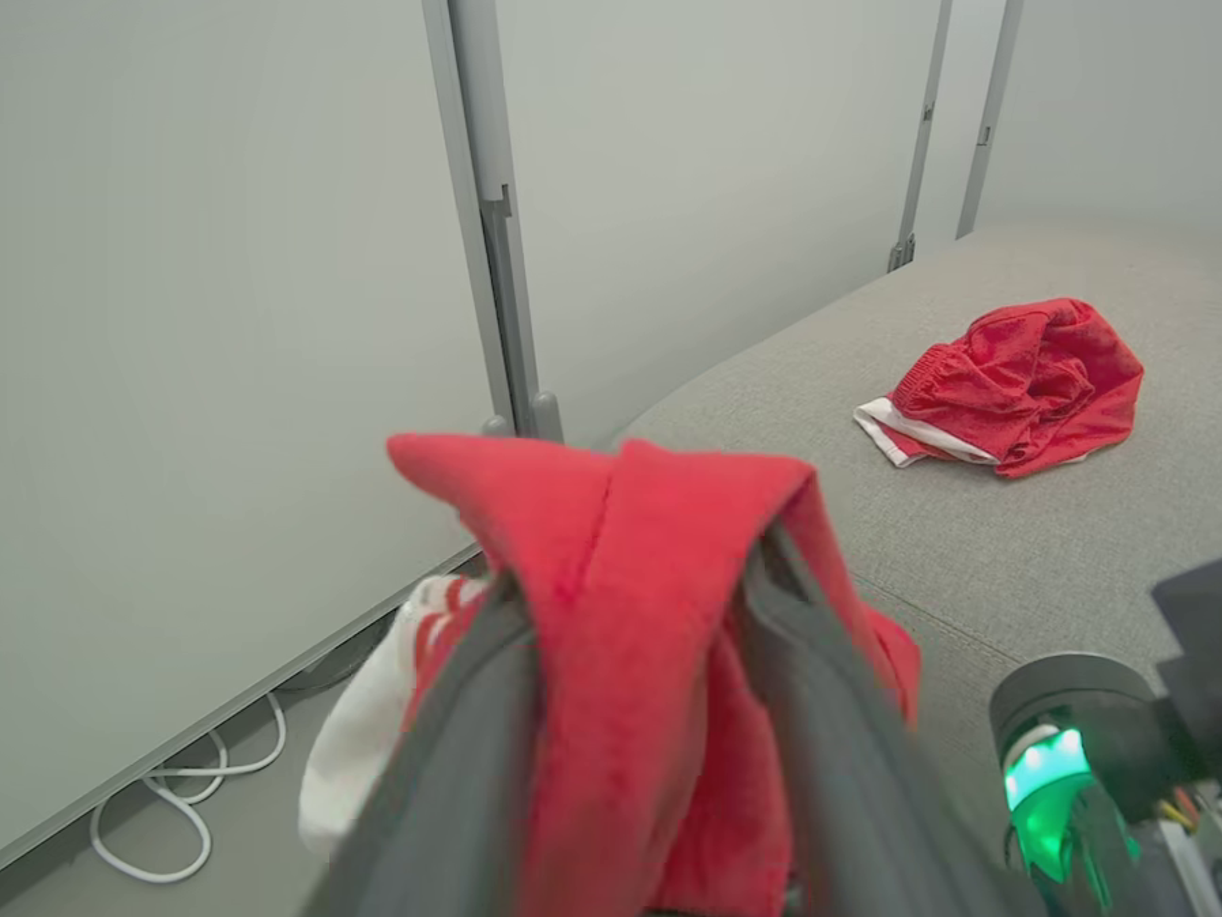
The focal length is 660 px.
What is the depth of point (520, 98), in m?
0.68
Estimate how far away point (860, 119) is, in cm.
119.0
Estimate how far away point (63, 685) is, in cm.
54.3
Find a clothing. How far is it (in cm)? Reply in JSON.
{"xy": [1013, 397], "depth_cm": 46.0}
